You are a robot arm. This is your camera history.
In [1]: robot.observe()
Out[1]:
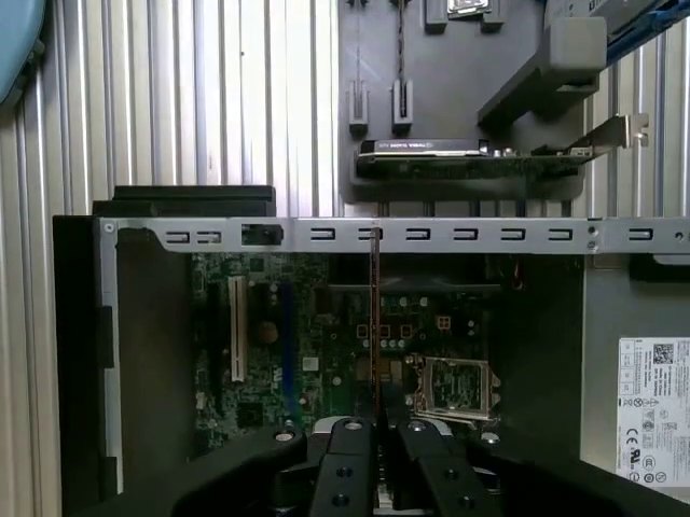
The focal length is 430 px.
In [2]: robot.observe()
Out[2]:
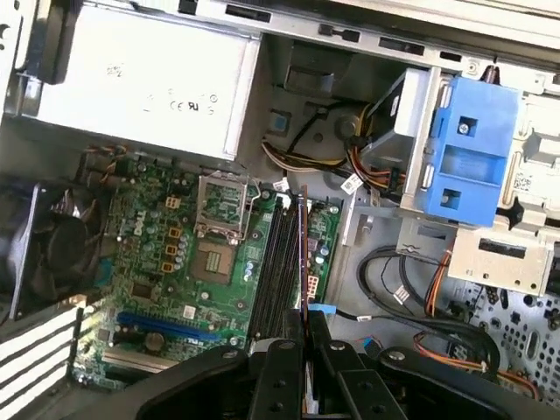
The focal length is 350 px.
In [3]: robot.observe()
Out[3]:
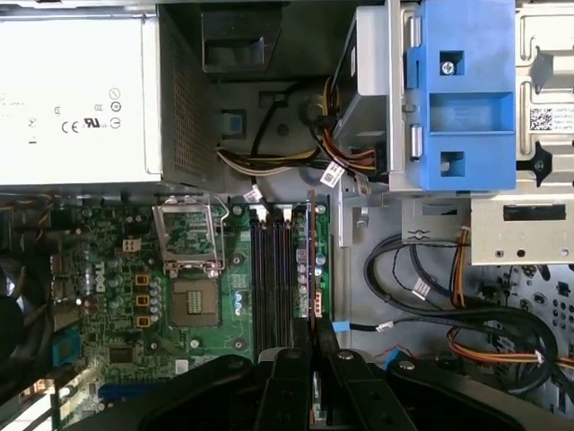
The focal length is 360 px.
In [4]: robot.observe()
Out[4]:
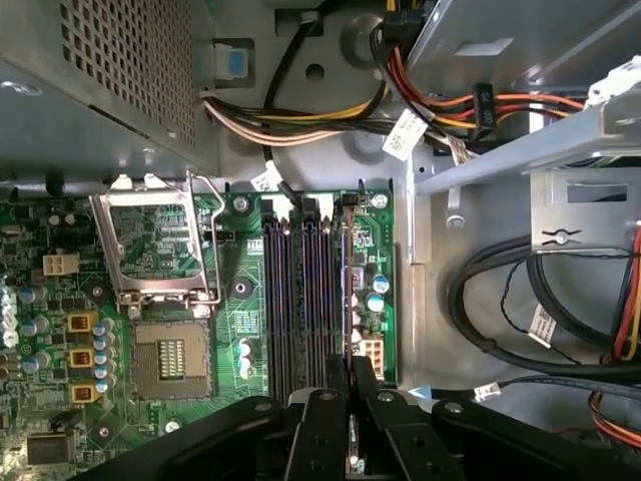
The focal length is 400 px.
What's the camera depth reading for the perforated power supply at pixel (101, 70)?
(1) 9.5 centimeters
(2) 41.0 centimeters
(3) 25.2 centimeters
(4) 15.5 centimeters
(1)
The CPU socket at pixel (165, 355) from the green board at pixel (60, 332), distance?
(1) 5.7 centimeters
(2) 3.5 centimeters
(1)
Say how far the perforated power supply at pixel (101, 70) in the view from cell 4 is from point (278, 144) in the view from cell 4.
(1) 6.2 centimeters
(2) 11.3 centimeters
(2)
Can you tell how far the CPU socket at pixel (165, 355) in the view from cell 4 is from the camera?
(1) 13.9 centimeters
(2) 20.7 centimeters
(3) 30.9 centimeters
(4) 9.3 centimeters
(2)
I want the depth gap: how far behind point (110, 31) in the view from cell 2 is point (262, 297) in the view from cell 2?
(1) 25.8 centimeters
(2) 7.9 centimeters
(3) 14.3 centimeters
(3)
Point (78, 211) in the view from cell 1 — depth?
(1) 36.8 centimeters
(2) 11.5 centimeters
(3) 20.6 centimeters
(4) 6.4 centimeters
(1)
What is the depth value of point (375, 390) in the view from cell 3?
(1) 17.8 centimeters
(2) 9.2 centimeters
(2)
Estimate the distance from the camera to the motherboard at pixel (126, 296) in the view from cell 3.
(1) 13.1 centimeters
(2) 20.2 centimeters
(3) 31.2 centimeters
(3)
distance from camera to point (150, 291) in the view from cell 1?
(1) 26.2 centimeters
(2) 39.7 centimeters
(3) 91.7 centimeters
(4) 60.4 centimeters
(1)
